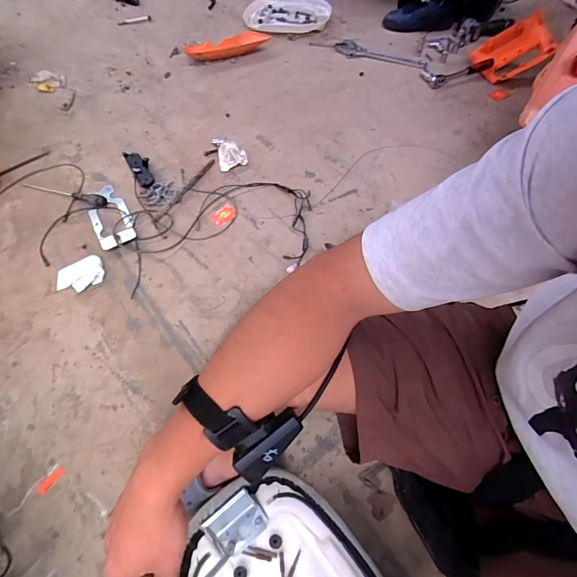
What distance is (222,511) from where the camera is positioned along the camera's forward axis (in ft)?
1.944

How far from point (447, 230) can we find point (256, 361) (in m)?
0.168

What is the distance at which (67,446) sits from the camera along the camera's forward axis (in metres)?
0.730

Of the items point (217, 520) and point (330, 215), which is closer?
point (217, 520)

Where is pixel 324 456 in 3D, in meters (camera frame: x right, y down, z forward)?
(0.068, 0.320, 0.709)

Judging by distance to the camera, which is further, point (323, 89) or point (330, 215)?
point (323, 89)

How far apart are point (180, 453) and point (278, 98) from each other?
1.263m

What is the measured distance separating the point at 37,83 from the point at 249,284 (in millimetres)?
1205

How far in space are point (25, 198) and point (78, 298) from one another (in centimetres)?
41.0

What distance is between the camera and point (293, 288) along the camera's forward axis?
301 mm

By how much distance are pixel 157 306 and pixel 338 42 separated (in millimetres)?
1317

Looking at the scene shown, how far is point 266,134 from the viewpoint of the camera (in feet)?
3.842

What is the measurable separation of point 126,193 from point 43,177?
281mm

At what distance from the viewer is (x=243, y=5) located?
1.698 meters

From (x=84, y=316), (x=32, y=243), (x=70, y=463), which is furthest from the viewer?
(x=32, y=243)

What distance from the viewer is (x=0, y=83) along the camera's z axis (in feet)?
4.369

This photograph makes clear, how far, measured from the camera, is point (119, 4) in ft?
5.341

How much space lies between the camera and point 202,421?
0.972ft

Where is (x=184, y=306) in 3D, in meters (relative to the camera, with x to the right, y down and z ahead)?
(-0.248, 0.043, 0.875)

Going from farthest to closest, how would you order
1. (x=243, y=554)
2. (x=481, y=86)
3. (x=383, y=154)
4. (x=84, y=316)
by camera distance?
(x=481, y=86)
(x=383, y=154)
(x=84, y=316)
(x=243, y=554)

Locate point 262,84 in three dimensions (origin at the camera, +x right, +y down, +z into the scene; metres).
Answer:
(-0.095, -0.752, 1.333)

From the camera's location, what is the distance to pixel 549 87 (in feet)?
2.633
